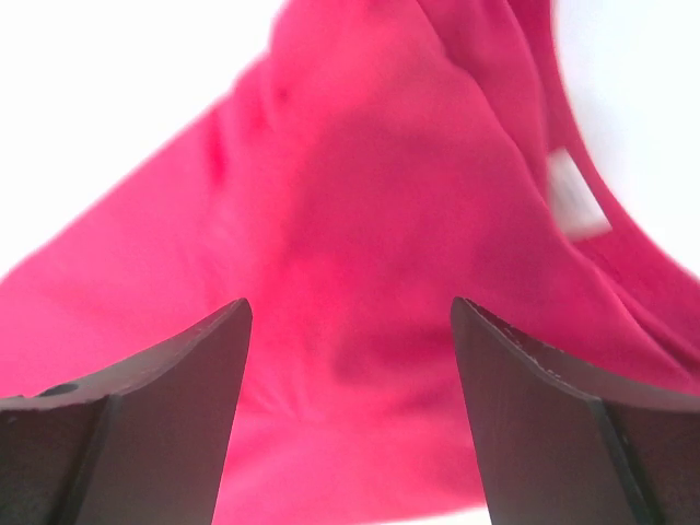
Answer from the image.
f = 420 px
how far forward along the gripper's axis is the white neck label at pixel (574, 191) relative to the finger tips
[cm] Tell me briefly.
3.5 cm from the fingertips.
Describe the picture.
A wrinkled pinkish-red cloth with a small white tag lies on a white surface, with two dark gripper fingers in the foreground.
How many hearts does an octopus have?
Three hearts.
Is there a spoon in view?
No, there isn't.
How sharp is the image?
It is rather soft and blurry, with a bright, washed-out background.
